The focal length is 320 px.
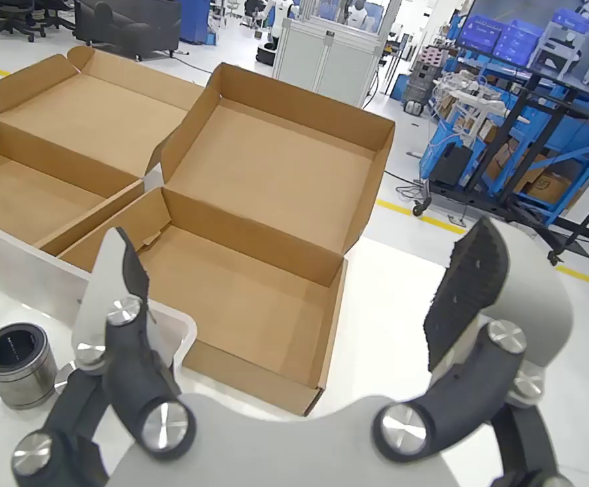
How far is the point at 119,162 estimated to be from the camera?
509mm

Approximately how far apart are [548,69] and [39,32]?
14.255 feet

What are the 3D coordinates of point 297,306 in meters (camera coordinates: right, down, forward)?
(0.003, 0.091, 0.475)

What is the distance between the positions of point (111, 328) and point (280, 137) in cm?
49.7

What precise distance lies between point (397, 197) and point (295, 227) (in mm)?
1933

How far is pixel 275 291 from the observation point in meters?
0.485

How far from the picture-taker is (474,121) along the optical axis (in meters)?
2.254

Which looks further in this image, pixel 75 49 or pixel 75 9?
pixel 75 9

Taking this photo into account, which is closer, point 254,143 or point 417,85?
point 254,143

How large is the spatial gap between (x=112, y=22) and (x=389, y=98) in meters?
3.812

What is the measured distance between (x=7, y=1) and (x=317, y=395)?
13.131ft

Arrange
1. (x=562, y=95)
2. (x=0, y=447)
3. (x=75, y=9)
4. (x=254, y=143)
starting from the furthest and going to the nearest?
(x=75, y=9) → (x=562, y=95) → (x=254, y=143) → (x=0, y=447)

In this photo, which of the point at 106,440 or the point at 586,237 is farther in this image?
the point at 586,237

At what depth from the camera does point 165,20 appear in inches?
118.87

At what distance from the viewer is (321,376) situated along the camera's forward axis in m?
0.333

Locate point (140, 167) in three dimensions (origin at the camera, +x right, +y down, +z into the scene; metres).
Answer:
(-0.254, -0.124, 0.512)

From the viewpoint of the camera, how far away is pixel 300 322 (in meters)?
0.456

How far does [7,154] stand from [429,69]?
505.6 centimetres

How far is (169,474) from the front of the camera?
0.187 feet

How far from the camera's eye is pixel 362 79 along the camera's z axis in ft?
8.927

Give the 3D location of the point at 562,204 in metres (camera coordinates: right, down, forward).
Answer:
(1.931, -0.274, 2.148)

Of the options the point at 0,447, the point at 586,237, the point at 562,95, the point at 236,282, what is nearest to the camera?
the point at 0,447

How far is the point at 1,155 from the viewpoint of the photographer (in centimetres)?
54.2
